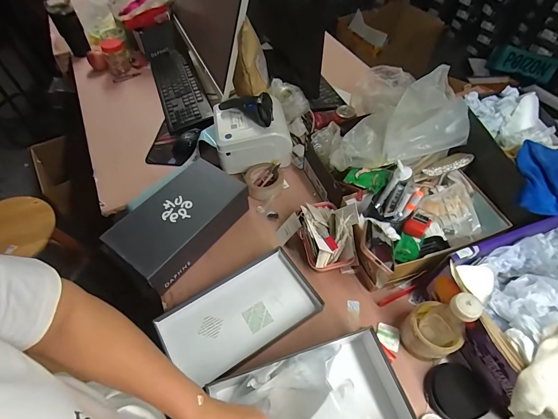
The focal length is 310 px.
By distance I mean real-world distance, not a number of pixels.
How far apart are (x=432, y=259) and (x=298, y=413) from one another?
1.220 feet

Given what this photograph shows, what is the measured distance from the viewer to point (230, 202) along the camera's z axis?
70.8 centimetres

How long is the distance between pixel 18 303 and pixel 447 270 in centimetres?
61.0

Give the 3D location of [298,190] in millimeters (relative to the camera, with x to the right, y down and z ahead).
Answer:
(52, -52, 854)

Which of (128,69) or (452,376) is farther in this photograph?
(128,69)

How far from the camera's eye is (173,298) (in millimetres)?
669

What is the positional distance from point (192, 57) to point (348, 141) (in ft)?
2.08

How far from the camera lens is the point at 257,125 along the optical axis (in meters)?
0.80

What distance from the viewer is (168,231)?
2.180 ft

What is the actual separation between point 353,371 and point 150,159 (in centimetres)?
74.1

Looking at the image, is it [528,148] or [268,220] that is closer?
[528,148]

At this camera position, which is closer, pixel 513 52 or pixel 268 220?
pixel 268 220

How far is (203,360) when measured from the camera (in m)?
0.59

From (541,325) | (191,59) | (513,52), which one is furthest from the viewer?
(513,52)

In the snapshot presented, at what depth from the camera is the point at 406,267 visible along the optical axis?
60.6cm

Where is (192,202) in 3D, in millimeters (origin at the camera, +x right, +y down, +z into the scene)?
(-194, -14, 698)

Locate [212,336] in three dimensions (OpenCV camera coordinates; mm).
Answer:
(-133, 254, 619)

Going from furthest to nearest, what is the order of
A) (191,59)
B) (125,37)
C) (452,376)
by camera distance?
(125,37)
(191,59)
(452,376)

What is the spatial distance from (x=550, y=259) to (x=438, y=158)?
11.34 inches

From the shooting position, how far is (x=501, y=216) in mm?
682

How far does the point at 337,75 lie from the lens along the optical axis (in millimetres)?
995

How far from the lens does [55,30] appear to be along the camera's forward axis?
1.08m

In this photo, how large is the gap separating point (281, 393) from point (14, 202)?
1.00m
